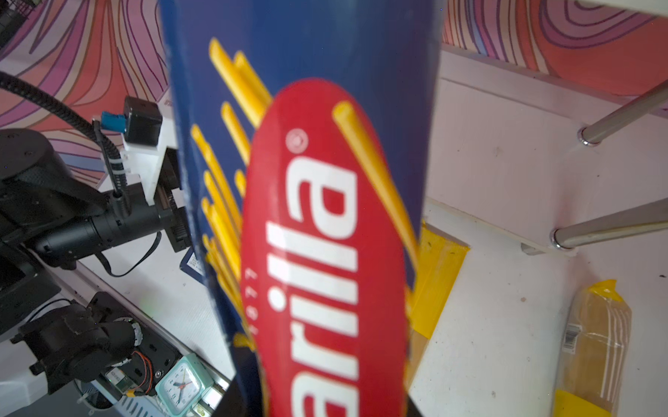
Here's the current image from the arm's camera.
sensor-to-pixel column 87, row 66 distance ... 44.5 centimeters
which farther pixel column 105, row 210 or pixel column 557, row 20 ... Pixel column 557, row 20
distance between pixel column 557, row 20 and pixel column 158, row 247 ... 80.5 centimeters
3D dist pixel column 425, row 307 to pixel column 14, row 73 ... 74.7 centimeters
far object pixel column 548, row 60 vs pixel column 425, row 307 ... Pixel column 548, row 60
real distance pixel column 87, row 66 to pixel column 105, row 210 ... 42.4 centimeters
